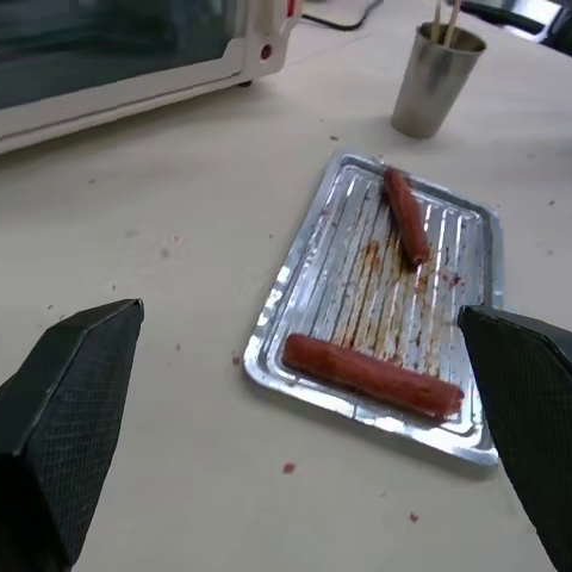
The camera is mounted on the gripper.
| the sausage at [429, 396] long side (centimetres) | 9.2 |
